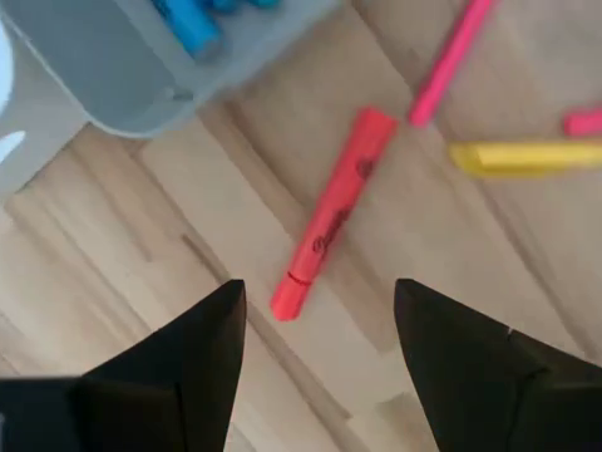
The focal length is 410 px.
(1) The pink marker near (449, 63) — depth? Answer in a sentence.
Solution: From the viewpoint of this photo, the pink marker near (449, 63) is 18.3 cm away.
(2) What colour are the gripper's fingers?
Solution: The gripper's fingers are black.
(3) Depth to the grey tray near (121, 93), please. Answer in a sentence.
Solution: The grey tray near (121, 93) is at a depth of 15.4 cm.
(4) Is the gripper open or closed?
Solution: The gripper is open, with a gap between its fingers.
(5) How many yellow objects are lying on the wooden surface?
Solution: There is one yellow object on the wooden surface.
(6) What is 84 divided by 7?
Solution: 84 divided by 7 is 12.
(7) Guess how far the spot at (360, 373) is from the lens. Answer in a sentence.
Solution: The camera is separated from the spot at (360, 373) by 24.3 cm.
